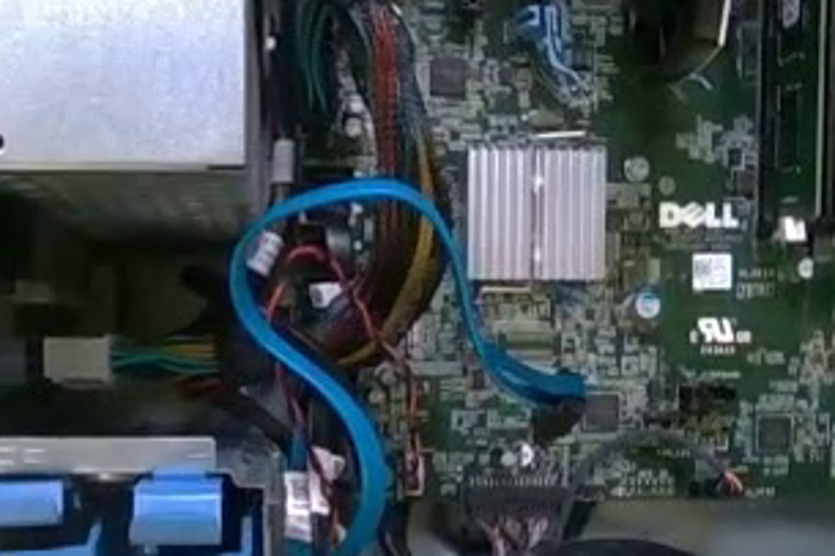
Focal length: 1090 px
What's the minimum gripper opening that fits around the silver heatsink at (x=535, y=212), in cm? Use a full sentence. In reality, the silver heatsink at (x=535, y=212) is 4.4 cm wide.
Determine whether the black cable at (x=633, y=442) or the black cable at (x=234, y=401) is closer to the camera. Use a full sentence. Of the black cable at (x=633, y=442) and the black cable at (x=234, y=401), nearest the camera position is the black cable at (x=234, y=401).
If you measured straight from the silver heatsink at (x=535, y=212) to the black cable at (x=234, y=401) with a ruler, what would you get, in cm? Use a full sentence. The black cable at (x=234, y=401) lies at a distance from the silver heatsink at (x=535, y=212) of about 11.6 cm.
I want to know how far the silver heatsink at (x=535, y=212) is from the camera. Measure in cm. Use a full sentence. The silver heatsink at (x=535, y=212) lies at roughly 34.2 cm from the camera.
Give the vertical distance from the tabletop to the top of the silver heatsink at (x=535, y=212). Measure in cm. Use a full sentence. The top of the silver heatsink at (x=535, y=212) is 2.5 cm above the tabletop.
